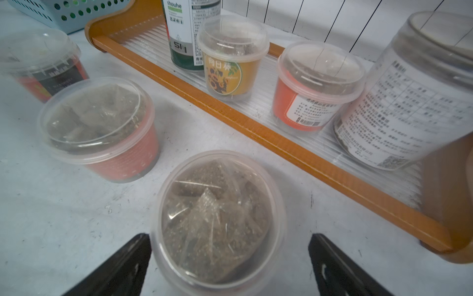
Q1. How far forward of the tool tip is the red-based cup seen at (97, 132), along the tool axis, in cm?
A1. 5.1 cm from the fingertips.

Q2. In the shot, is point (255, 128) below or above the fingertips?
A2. In the shot, point (255, 128) is above the fingertips.

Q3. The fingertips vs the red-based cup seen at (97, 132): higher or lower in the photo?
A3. The fingertips are lower in the photo.

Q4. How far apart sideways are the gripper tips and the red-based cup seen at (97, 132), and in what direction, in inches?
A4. My estimate is 3.9 in left.

